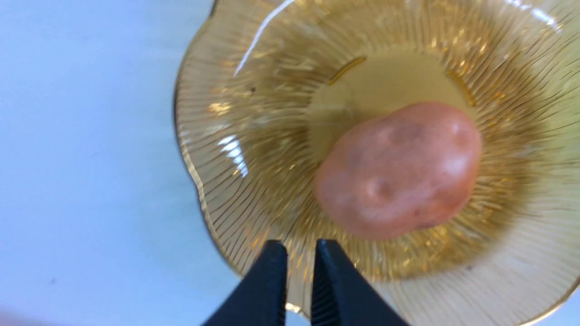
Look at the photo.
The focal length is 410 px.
**Question:** Is the point at (247,69) or the point at (42,308) the nearer one?
**Answer:** the point at (247,69)

**Question:** what depth is the point at (85,60) at
**Answer:** 9.5 in

**Question:** Is the camera more than 4 in away from the point at (387,46)? (yes/no)
**Answer:** yes

**Question:** Tell me the distance from the camera to the point at (308,57).
**Answer:** 9.1 in

**Question:** Could you tell me how far apart the point at (42,308) and the point at (85,60) really are?
**Answer:** 6.3 in

**Question:** In this picture, how far from the camera is the point at (428,40)?
**Answer:** 9.2 in

**Question:** The point at (387,46) from the point at (247,69), distance?
**Answer:** 3.2 in

**Question:** camera to the point at (113,78) distance pls
**Answer:** 9.6 in

